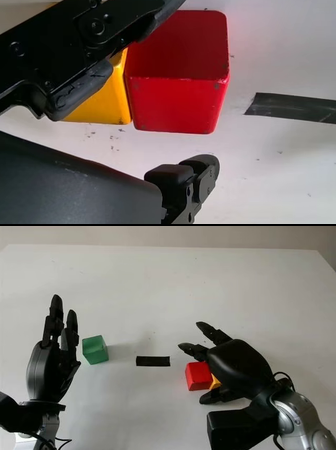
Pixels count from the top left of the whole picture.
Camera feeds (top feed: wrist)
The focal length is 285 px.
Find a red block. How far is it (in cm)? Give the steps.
Pixel: (179, 81)
Edges: (124, 72), (229, 72)
Size in the image = 229 − 124 = 105 px
Real size ≈ 4.7 cm
Distance from the camera = focal length × real size ÷ size in the image = 285 × 4.7 ÷ 105 = 12.8 cm
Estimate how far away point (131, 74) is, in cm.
13.0
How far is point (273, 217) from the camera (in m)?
0.405
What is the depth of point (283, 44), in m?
0.162
